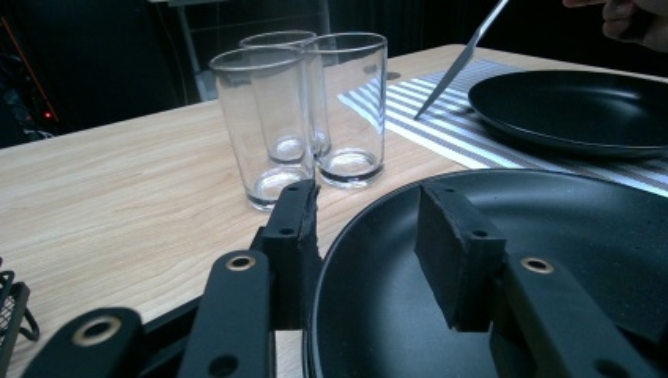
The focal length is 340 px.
Operator: Checking: how far is the striped placemat @ (440, 131) from my camera right now? Answer in inches.
Robot: ~14.3 inches
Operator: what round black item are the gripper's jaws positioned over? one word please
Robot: plate
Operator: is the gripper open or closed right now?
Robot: the gripper is open.
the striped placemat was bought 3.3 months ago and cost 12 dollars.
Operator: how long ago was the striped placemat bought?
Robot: it was bought 3.3 months ago.
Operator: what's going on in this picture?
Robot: a gripper is positioned over the edge of a black plate on a wooden table, with three clear glasses nearby and a hand holding a utensil over a striped placemat with another black plate on it.
